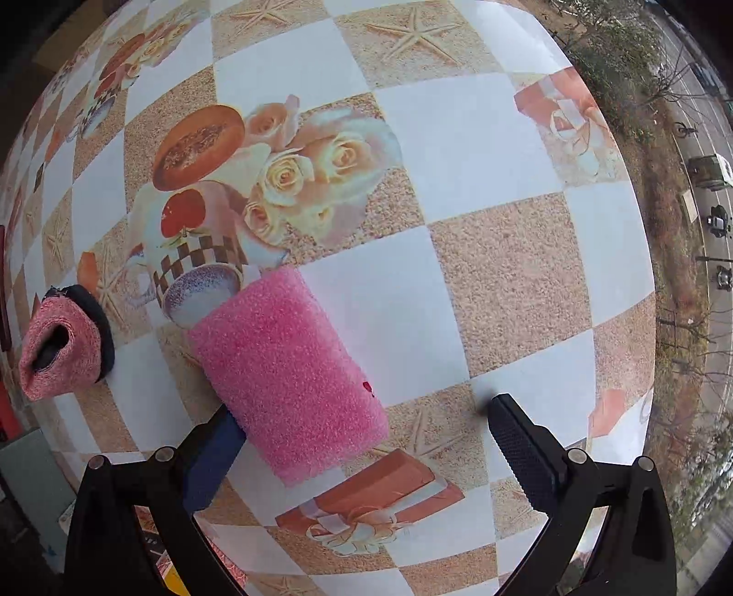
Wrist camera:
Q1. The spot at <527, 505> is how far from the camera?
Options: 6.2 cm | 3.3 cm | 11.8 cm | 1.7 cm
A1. 11.8 cm

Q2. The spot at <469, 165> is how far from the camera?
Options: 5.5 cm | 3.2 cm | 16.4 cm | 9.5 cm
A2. 9.5 cm

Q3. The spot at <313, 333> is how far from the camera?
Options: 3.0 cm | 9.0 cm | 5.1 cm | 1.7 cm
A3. 9.0 cm

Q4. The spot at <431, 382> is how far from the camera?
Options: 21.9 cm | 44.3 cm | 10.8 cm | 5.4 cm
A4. 10.8 cm

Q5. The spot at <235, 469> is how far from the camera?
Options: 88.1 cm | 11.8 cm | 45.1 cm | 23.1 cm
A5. 11.8 cm

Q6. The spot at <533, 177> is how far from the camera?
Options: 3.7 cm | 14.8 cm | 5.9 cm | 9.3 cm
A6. 9.3 cm

